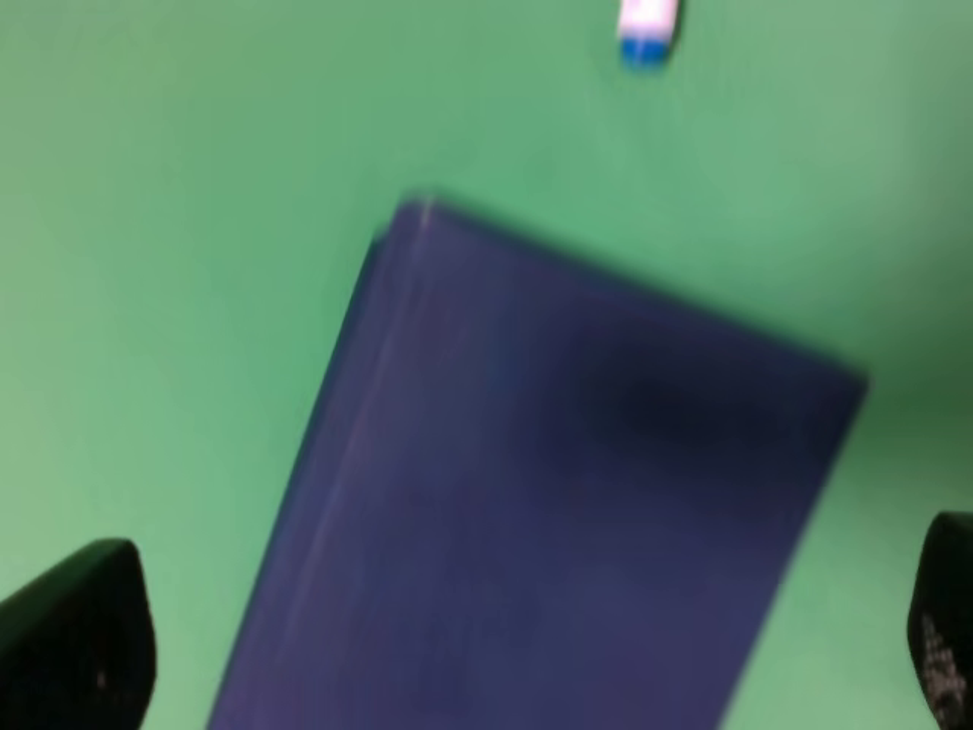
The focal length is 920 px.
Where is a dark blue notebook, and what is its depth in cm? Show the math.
Pixel: (563, 502)
Edge pixels: (298, 455), (755, 639)
Size in the image = sqrt((755 - 298)^2 + (639 - 455)^2) = 493 px
Physical size: about 16.0 cm
Depth = focal length * physical size / size in the image = 920 * 16.0 / 493 = 29.9 cm
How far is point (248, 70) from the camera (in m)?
0.289
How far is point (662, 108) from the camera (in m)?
0.292
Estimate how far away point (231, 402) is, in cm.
30.4
